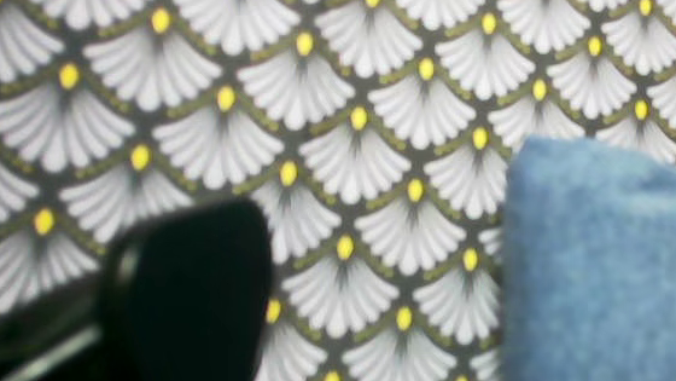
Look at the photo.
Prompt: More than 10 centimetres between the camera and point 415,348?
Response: yes

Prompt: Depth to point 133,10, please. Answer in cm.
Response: around 21.4 centimetres

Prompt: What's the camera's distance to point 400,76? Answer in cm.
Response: around 21.3 centimetres

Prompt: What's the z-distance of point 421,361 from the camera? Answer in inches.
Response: around 7.6 inches

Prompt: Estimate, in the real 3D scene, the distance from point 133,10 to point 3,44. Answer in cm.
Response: around 3.3 centimetres

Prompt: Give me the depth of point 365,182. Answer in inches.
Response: around 8.0 inches

